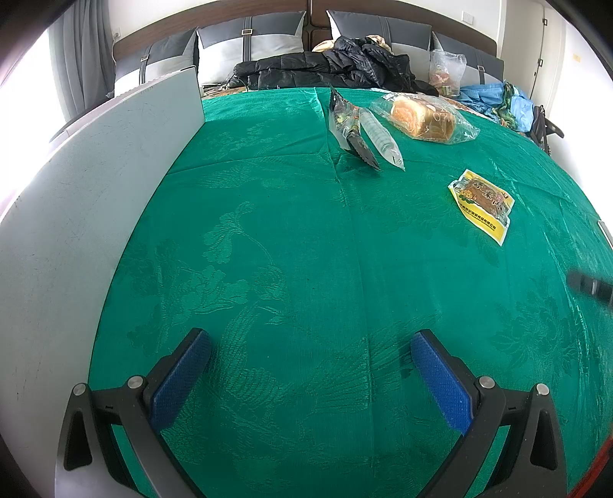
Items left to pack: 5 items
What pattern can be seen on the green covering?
A floral pattern
How far is the black jacket located at (329, 64) from the green tablecloth located at (287, 229)?
949 mm.
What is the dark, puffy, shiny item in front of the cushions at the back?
A black jacket
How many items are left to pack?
There are 5 items left to pack.
How far into the scene is the black jacket located at (329, 64), counting from the camera?
696 mm.
Which of the green tablecloth located at (287, 229) or the bagged bread loaf located at (423, 116) is the shorter distance from the camera?
The green tablecloth.
How far are the spot at (382, 93) and the bagged bread loaf located at (423, 116) from each other?
263 mm.
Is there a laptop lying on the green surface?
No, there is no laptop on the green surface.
